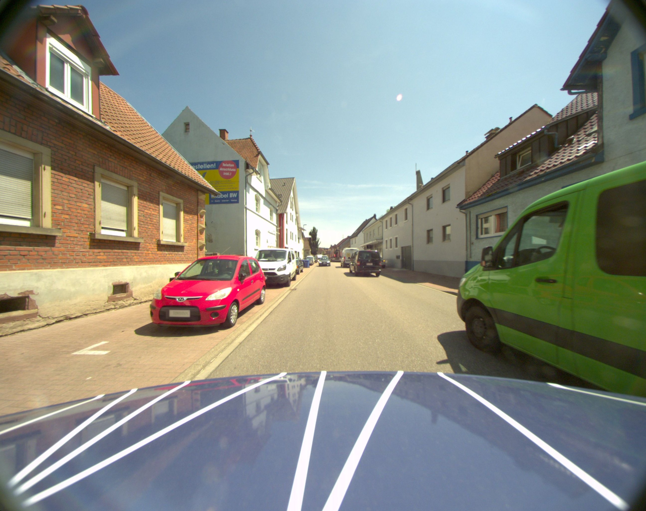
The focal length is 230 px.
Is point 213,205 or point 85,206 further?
point 213,205

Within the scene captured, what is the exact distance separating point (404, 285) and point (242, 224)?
11113mm

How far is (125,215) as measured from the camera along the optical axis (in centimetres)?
661

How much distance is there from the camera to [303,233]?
4999cm

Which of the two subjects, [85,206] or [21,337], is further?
[85,206]

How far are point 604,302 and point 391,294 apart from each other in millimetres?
7774

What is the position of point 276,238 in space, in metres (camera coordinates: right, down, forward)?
(-5.17, -2.13, 24.69)

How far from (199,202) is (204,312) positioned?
752 centimetres

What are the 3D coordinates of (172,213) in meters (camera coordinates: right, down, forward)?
(-5.81, -1.70, 8.67)

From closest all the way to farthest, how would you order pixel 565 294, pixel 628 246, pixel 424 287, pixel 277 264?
1. pixel 628 246
2. pixel 565 294
3. pixel 277 264
4. pixel 424 287

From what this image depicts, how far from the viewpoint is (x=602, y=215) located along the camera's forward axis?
2013mm

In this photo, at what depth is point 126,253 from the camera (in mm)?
6543

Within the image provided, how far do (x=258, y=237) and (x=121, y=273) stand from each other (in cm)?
1292

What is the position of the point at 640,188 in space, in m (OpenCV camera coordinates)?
(2.53, -0.56, 1.81)

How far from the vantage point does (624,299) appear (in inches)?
71.4

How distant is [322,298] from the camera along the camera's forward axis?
894 cm

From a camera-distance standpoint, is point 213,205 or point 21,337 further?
point 213,205

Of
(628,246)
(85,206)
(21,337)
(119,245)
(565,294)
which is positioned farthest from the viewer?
(119,245)

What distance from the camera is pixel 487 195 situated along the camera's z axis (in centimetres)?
1134

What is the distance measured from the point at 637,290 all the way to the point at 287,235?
31785 millimetres

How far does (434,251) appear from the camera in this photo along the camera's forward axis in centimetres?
1719

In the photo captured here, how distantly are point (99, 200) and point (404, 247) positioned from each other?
2308 centimetres

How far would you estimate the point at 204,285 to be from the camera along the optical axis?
5.01m
